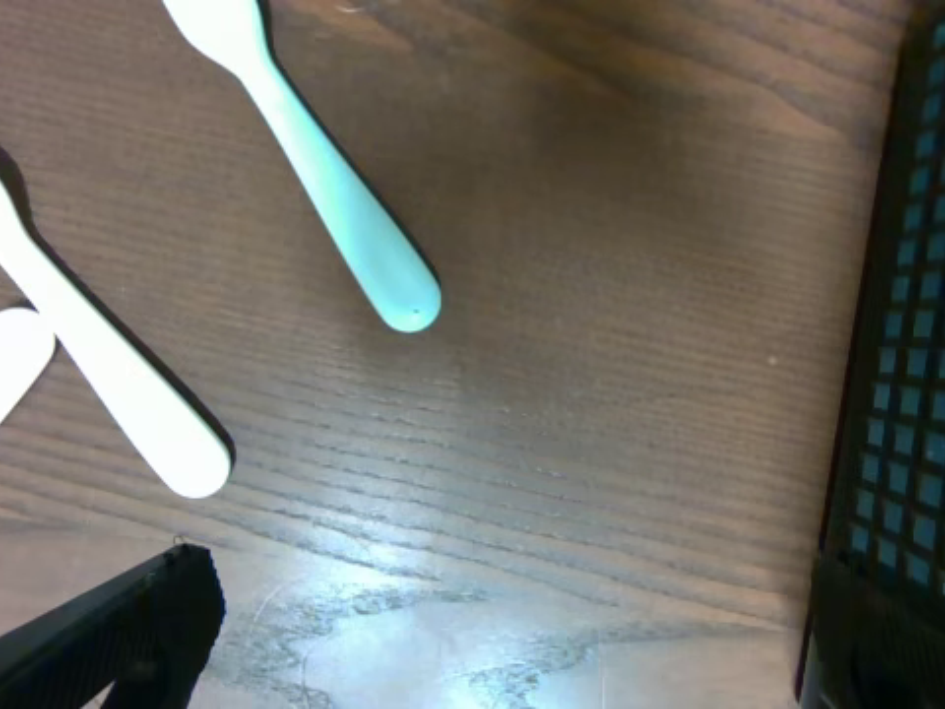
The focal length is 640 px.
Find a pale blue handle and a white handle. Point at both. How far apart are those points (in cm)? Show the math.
Pale blue handle: pixel (382, 258), depth ≈ 21.7 cm
White handle: pixel (6, 355), depth ≈ 20.9 cm
Offset across the image ≈ 12.8 cm
Depth offset = 21.7 − 20.9 = 0.8 cm
Distance = √(offset across the image² + depth offset²) = √(12.8² + 0.8²) = 12.8 cm
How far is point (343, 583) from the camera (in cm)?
22.4
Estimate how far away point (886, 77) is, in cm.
23.6
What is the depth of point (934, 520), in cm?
17.9
